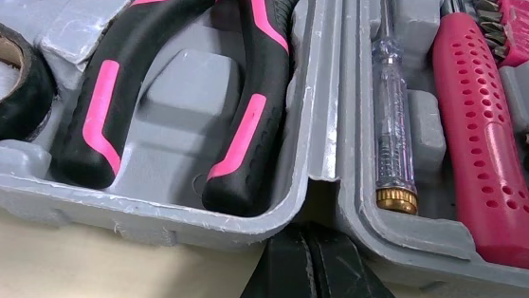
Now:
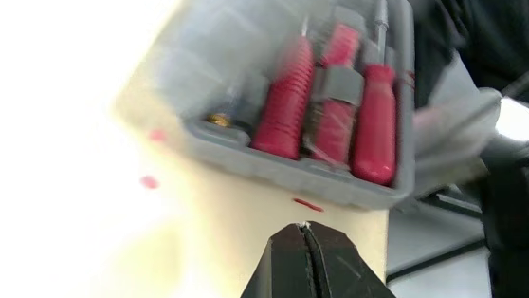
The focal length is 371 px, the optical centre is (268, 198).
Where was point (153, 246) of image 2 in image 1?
out of view
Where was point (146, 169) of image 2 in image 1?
out of view
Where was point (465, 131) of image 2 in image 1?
out of view
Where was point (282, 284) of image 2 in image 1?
on the gripper
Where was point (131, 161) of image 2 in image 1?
out of view
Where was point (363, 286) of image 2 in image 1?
on the gripper
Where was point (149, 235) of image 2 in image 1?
out of view
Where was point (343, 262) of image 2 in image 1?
on the gripper
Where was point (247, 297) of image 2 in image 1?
on the gripper
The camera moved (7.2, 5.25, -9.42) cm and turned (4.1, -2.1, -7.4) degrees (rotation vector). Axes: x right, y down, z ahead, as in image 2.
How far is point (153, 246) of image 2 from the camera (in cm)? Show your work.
Match in image 1: out of view, so can't triangulate
Estimated depth ≈ 15.4 cm
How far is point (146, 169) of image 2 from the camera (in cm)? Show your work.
Match in image 1: out of view, so can't triangulate
Estimated depth ≈ 17.0 cm
